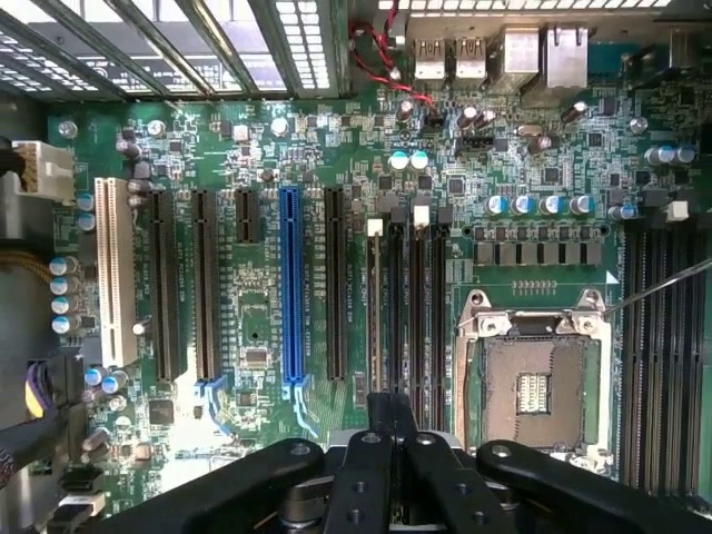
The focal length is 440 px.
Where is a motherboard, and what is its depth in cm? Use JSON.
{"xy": [287, 260], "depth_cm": 20.4}
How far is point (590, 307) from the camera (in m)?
0.211
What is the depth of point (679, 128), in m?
0.207
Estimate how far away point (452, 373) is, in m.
0.212
